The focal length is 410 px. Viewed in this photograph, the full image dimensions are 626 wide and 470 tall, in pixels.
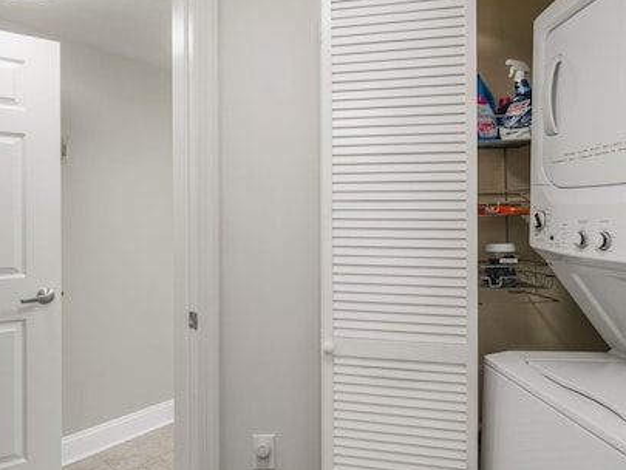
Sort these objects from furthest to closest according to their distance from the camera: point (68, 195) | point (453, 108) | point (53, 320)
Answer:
1. point (68, 195)
2. point (53, 320)
3. point (453, 108)

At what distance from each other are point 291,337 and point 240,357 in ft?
0.68

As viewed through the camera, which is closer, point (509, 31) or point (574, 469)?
point (574, 469)

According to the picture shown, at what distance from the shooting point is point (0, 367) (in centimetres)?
173

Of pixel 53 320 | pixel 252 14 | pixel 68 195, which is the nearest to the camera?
pixel 252 14

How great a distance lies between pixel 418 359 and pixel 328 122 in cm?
79

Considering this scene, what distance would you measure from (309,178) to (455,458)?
40.5 inches

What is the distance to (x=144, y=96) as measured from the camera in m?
2.69

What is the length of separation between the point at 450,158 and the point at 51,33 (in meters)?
2.30

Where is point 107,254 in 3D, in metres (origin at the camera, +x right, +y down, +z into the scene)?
(-1.31, 0.12, 2.54)

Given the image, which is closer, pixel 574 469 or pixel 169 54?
pixel 574 469

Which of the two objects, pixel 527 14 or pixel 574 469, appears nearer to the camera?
pixel 574 469

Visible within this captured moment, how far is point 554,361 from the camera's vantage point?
1263 mm

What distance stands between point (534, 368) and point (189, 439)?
1.14m

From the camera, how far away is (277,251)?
1.58m

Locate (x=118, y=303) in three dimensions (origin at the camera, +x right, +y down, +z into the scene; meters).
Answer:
(-1.26, 0.44, 2.59)

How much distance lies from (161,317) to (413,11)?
243cm

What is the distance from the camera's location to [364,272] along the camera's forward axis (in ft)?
4.41

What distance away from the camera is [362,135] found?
1323 mm

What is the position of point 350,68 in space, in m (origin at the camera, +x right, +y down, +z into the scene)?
(0.11, -0.53, 1.32)

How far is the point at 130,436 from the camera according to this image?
258cm

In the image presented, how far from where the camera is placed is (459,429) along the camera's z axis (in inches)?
50.7

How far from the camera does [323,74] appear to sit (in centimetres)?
133
